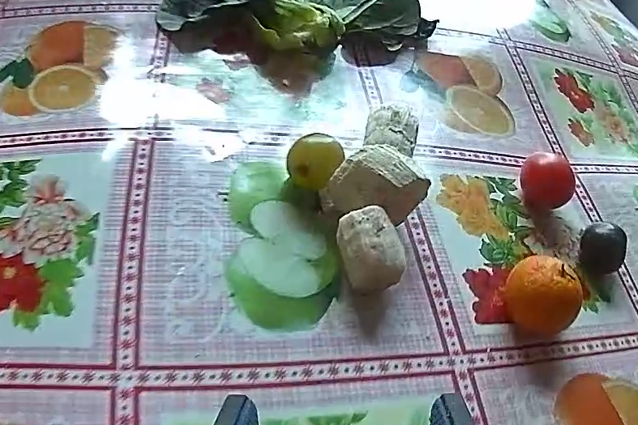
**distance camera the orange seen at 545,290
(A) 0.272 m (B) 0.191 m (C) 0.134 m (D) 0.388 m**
B

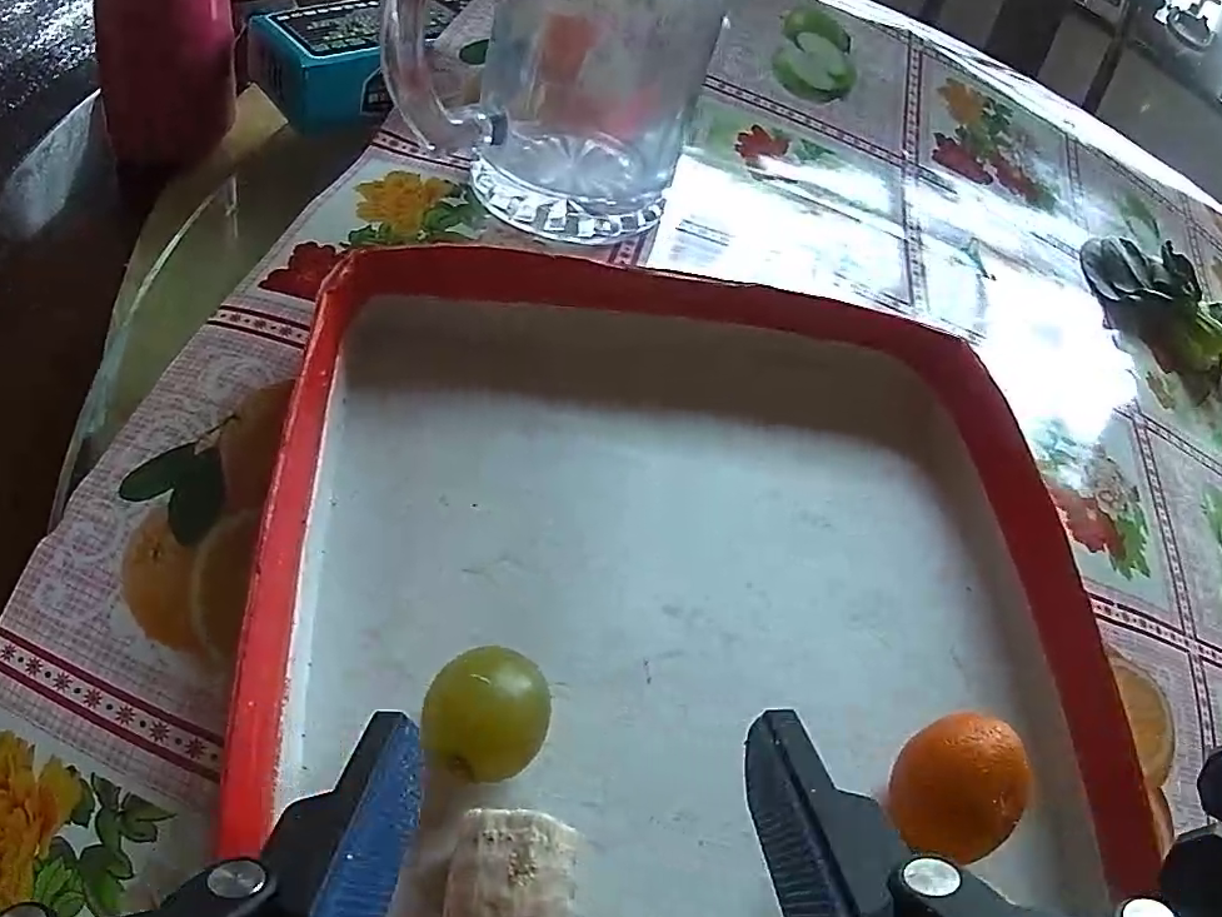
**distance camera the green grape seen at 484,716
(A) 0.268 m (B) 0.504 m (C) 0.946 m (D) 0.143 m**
D

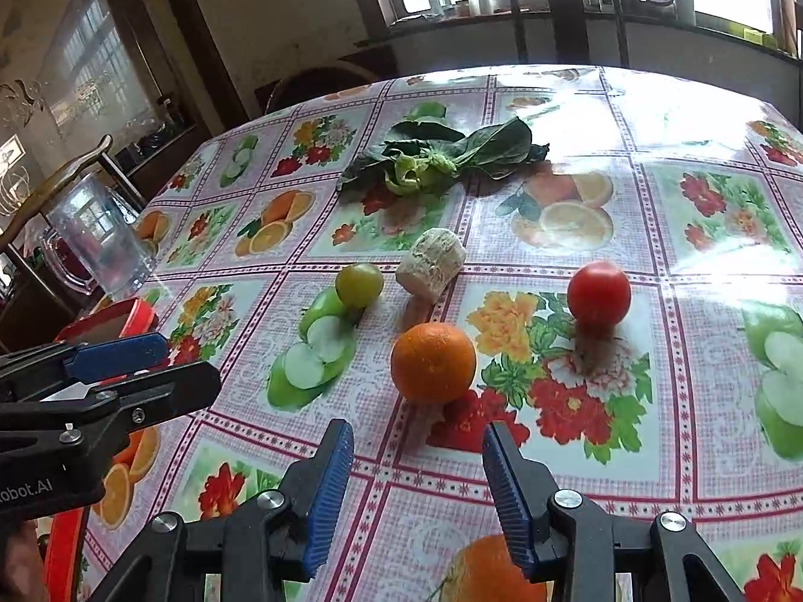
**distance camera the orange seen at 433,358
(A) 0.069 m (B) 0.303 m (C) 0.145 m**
C

